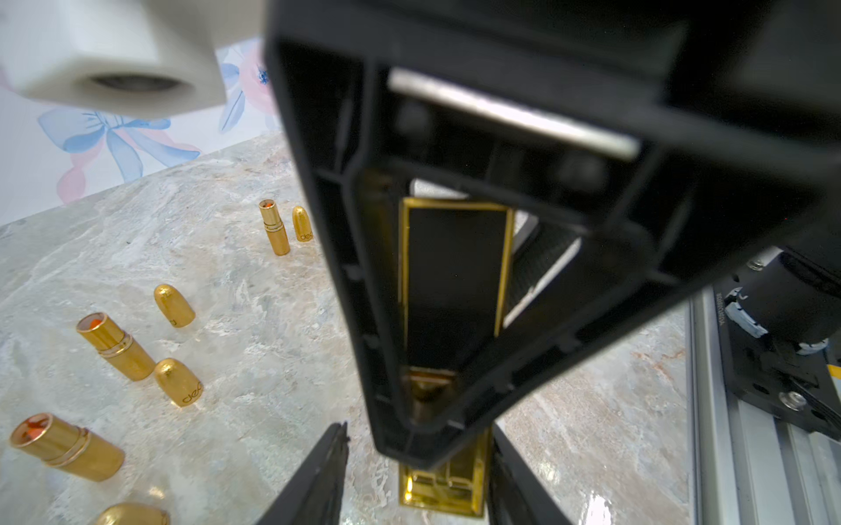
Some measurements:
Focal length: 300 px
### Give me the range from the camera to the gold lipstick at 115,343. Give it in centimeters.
21.0 cm

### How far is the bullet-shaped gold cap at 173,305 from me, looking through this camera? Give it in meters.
0.258 m

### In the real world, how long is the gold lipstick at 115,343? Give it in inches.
2.4 in

